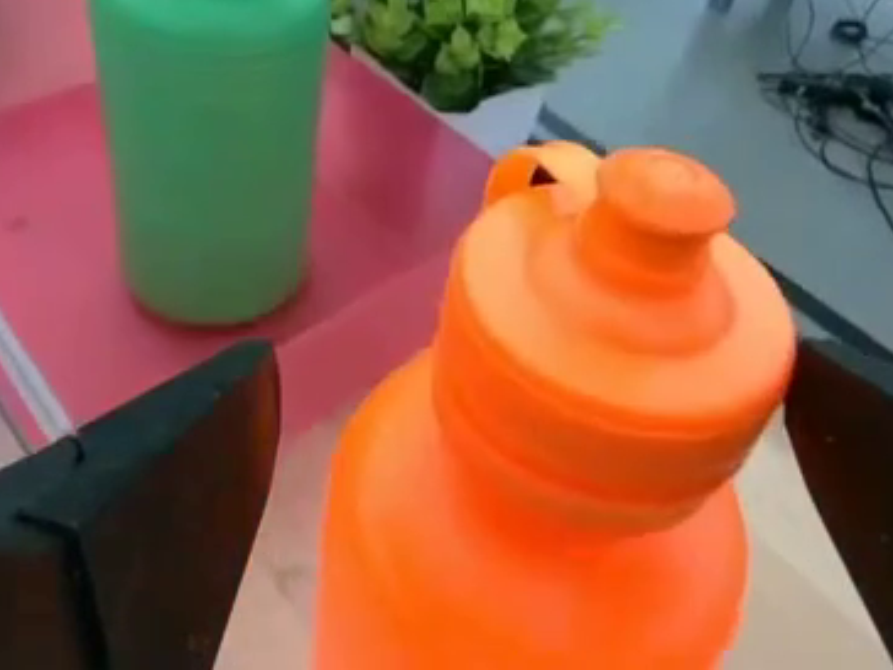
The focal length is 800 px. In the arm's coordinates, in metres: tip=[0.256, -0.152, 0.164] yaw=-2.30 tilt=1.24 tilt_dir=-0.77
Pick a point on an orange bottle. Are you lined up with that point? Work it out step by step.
Orange bottle: at (572, 425)
Spot straight below the gripper: (528, 369)
Offset right in the picture ≈ 0.000 m
Offset up in the picture ≈ -0.020 m
Picture right, in the arm's axes = (cos(yaw), sin(yaw)) = (cos(-2.30), sin(-2.30)) = (-0.666, -0.746)
Picture up, in the arm's axes = (-sin(yaw), cos(yaw)) = (0.746, -0.666)
Move = offset right * picture right + offset up * picture up = 0.000 * (-0.666, -0.746) + (-0.020) * (0.746, -0.666) = (-0.015, 0.013) m
Target = tip + move = (0.256, -0.152) + (-0.015, 0.013) = (0.241, -0.139) m
Length of the move = sqrt((-0.015)^2 + 0.013^2) = 0.01985 m
Lined up (within 0.02 m)? 0.01985 < 0.02, so yes
